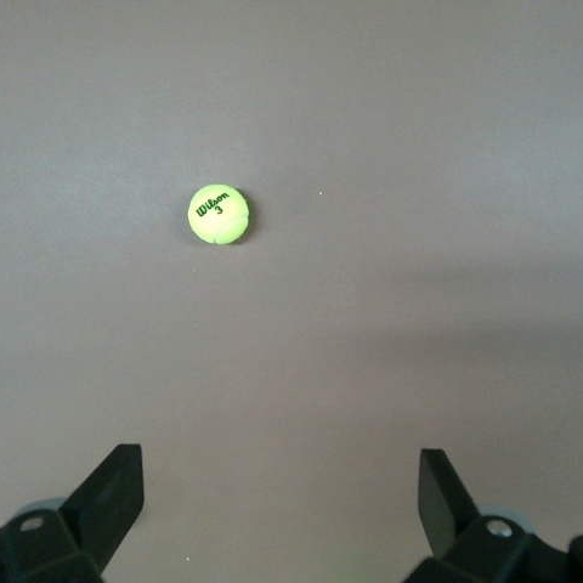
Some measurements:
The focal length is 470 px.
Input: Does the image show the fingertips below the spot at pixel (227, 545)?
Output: No.
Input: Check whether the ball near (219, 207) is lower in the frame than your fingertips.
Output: No.
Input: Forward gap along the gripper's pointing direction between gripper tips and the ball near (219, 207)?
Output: 36 cm.
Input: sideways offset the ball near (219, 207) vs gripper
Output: Left by 9 cm.
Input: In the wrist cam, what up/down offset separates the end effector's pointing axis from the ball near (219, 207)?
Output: Up by 13 cm.
